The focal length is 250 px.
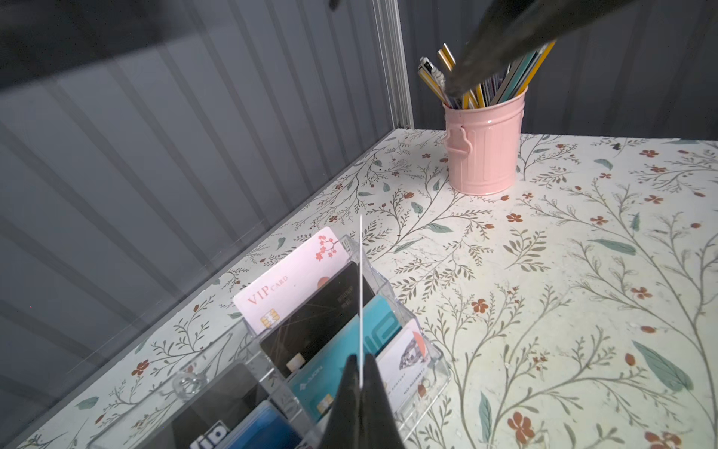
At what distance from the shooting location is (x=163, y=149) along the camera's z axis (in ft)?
1.105

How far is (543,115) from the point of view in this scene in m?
0.463

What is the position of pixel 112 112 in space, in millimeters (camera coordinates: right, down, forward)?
(-290, -123, 294)

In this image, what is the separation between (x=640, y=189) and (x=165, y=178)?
1.948 ft

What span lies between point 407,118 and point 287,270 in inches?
22.03

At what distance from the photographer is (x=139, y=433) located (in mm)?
239

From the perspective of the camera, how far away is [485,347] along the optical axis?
0.217 metres

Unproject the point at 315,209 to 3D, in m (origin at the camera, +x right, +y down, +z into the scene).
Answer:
(-0.078, -0.025, 0.451)

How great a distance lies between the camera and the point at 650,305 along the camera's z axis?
205 mm

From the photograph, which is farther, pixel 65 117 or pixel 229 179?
pixel 229 179

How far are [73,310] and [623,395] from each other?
55.8 cm

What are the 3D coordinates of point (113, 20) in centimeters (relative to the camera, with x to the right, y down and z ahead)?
(-27.1, -21.1, 27.7)

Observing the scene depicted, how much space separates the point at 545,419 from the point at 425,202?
0.856 ft

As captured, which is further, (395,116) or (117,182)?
(395,116)

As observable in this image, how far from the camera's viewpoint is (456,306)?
0.250 meters

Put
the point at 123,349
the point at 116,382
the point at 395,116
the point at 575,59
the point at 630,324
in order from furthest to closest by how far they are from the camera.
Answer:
the point at 395,116, the point at 575,59, the point at 123,349, the point at 116,382, the point at 630,324

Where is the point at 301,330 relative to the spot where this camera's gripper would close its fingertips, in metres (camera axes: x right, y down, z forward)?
(-0.041, 0.020, 0.086)

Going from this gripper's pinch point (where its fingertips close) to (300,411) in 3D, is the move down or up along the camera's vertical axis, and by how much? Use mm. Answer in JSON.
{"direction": "down", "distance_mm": 65}

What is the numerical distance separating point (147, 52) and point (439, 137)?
47.2 centimetres

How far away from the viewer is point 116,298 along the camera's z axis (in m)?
0.342

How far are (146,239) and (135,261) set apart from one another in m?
0.032

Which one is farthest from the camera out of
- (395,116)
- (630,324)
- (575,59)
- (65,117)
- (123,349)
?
(395,116)

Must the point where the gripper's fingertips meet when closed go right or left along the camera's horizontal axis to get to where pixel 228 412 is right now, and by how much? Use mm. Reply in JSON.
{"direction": "left", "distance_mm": 82}

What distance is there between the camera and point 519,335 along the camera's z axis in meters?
0.216

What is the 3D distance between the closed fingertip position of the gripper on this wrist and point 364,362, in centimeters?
1.0

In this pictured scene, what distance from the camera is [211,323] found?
1.065 feet

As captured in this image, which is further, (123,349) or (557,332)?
(123,349)
